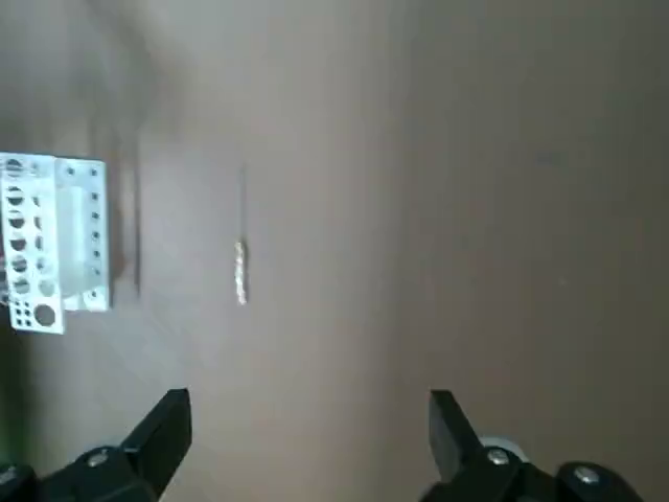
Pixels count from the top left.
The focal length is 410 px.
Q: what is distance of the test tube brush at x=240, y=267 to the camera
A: approximately 578 millimetres
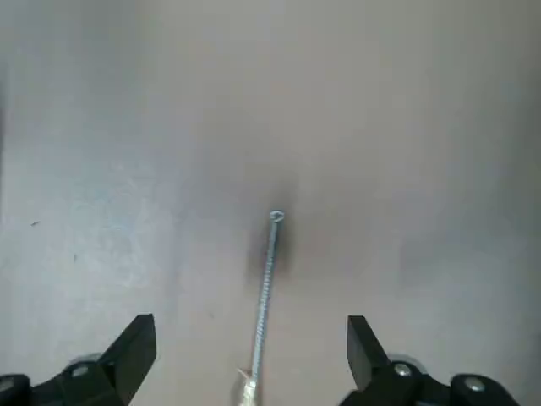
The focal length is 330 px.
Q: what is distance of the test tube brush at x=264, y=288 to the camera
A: approximately 193 millimetres
